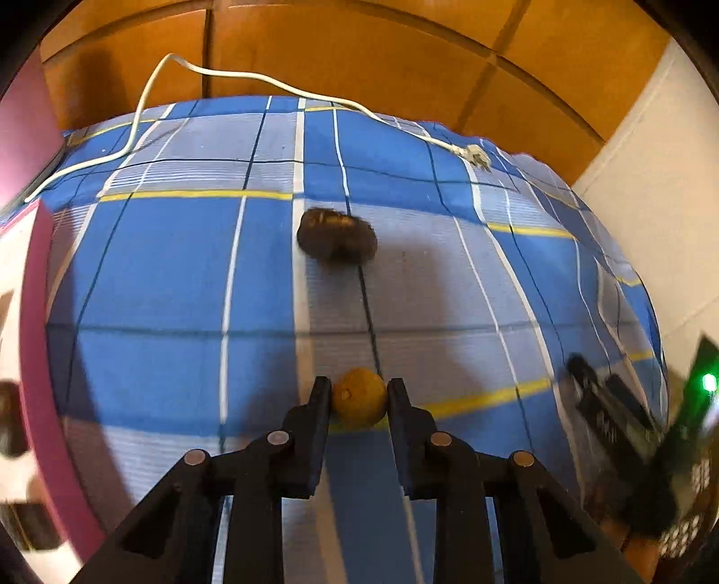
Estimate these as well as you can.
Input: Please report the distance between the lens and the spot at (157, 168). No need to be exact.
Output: Approx. 16 centimeters
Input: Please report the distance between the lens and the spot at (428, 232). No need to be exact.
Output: Approx. 20 centimeters
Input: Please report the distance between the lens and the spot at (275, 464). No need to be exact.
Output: Approx. 7 centimeters
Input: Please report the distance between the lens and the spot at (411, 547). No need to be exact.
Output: Approx. 9 centimeters
